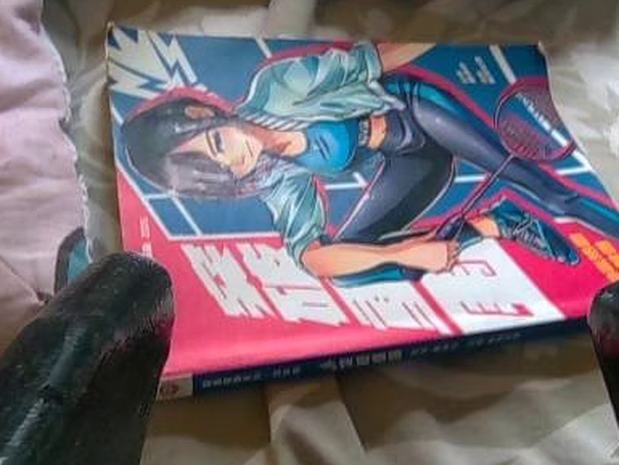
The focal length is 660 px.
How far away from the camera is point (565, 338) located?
24.4 cm

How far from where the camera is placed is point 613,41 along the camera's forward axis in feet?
1.181

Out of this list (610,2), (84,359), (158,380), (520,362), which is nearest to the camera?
(84,359)

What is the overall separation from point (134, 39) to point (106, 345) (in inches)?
8.20

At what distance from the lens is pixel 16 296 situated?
19.4 cm

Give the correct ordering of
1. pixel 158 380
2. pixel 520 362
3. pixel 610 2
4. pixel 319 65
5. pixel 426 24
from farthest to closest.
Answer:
pixel 610 2 → pixel 426 24 → pixel 319 65 → pixel 520 362 → pixel 158 380

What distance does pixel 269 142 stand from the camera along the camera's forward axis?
25.3cm

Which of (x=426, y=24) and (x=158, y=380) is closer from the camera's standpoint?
(x=158, y=380)

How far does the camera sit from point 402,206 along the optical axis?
250 millimetres

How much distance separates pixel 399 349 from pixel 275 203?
0.229ft

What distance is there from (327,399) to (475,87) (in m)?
0.165

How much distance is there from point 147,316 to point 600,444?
202 millimetres

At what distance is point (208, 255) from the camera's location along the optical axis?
221 millimetres

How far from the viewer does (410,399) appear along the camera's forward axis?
224 millimetres

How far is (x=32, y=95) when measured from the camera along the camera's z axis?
236 mm

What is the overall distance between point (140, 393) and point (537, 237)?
8.05 inches

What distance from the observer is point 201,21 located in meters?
0.296

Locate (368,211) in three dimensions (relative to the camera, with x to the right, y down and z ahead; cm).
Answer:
(2.3, -0.8, 24.5)

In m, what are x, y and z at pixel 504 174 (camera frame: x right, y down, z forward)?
(0.084, -0.024, 0.272)

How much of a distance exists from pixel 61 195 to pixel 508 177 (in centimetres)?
17.6

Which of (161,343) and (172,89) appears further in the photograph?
(172,89)

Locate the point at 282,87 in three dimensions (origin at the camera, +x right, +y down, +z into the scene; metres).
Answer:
(-0.011, -0.059, 0.268)

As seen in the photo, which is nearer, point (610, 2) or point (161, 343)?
point (161, 343)
